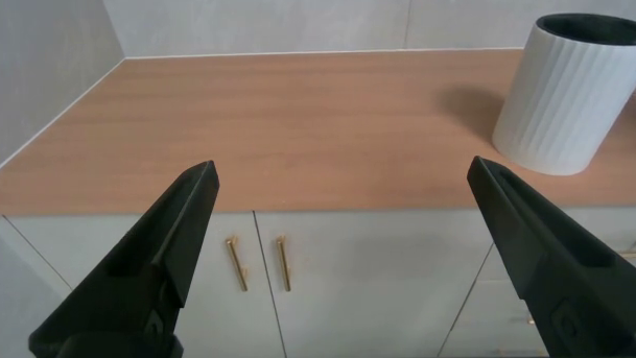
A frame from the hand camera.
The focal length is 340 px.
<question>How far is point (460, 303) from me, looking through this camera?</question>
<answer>72.5cm</answer>
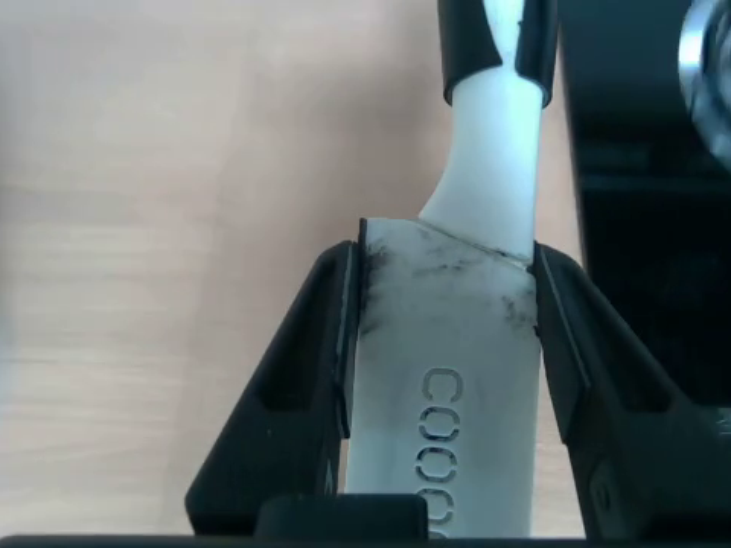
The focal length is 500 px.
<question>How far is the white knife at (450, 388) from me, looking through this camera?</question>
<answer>11.7cm</answer>
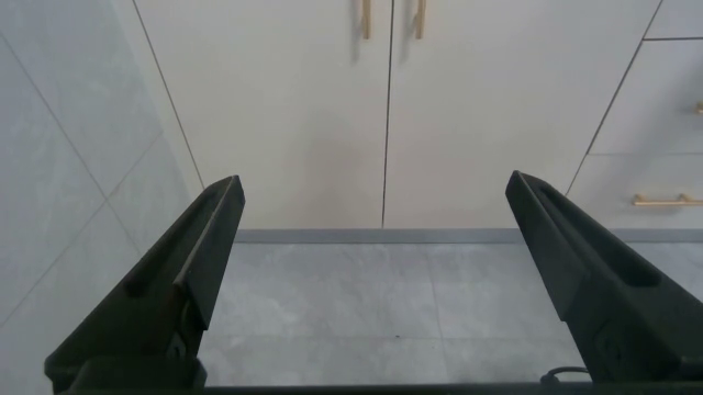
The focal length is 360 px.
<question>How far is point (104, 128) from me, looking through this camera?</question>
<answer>54.8cm</answer>
